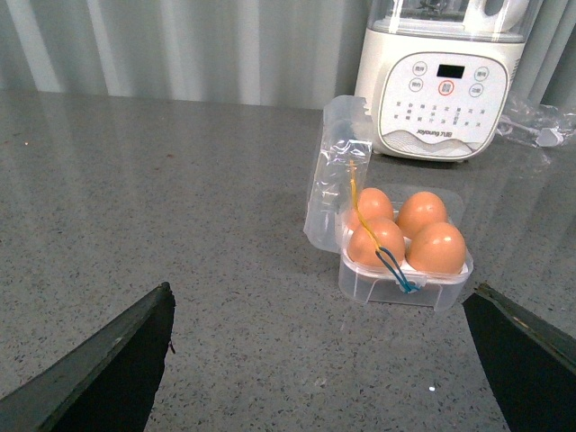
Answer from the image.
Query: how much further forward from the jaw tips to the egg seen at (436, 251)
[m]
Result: 0.142 m
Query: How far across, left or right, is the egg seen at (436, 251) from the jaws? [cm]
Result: Right by 10.2 cm
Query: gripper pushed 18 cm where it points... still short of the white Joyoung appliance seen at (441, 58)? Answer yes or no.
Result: Yes
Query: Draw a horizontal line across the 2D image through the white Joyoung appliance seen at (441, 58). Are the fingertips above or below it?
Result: Below
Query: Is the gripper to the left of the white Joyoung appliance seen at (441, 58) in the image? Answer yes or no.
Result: Yes
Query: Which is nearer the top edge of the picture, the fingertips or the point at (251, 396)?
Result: The fingertips
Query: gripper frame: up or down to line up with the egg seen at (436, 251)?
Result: Down
